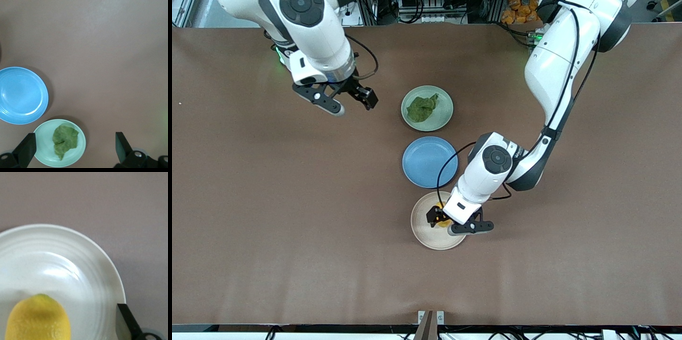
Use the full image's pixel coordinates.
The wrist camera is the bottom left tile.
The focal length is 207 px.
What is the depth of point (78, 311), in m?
0.243
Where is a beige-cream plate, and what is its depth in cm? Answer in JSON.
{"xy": [56, 255], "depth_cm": 23.7}
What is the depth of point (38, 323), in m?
0.172
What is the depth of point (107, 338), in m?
0.241
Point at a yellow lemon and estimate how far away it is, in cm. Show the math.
Location: (38, 329)
Edge pixels: (6, 327), (70, 327)
Apparent size = 70 - 6 = 64 px
True size ≈ 5.7 cm
Depth = focal length * true size / apparent size = 207 * 5.7 / 64 = 18.4 cm
